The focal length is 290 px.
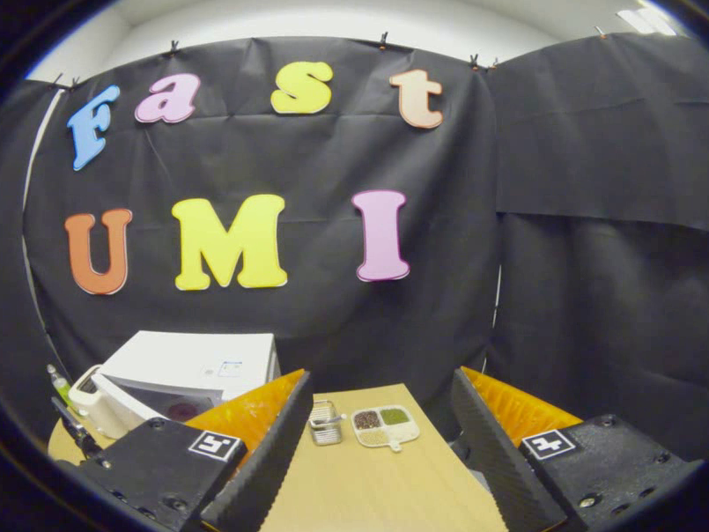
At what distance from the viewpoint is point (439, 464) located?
457 mm

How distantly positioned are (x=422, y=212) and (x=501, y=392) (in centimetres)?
79.2

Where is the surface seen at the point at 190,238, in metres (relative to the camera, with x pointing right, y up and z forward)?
(-0.480, 0.091, 0.724)

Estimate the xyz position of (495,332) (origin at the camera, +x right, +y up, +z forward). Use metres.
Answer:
(0.521, -0.283, 0.931)

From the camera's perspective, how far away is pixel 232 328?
30.62 inches

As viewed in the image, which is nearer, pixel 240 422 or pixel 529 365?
pixel 240 422

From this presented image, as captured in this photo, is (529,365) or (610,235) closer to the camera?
(610,235)

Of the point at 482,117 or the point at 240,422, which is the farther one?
the point at 482,117

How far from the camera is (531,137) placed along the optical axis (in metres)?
0.668

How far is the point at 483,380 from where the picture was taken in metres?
0.119

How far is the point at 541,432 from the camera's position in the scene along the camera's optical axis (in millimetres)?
68

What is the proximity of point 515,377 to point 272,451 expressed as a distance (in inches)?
39.79

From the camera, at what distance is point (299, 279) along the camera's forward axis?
81.1 centimetres

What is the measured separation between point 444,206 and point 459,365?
66.7 cm

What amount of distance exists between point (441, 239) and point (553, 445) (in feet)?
2.882

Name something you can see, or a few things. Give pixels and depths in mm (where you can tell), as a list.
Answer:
- door [158, 395]: 437 mm
- microwave [193, 364]: 504 mm
- small wire basket [326, 423]

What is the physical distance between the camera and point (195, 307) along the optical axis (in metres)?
0.746

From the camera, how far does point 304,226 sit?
799 millimetres
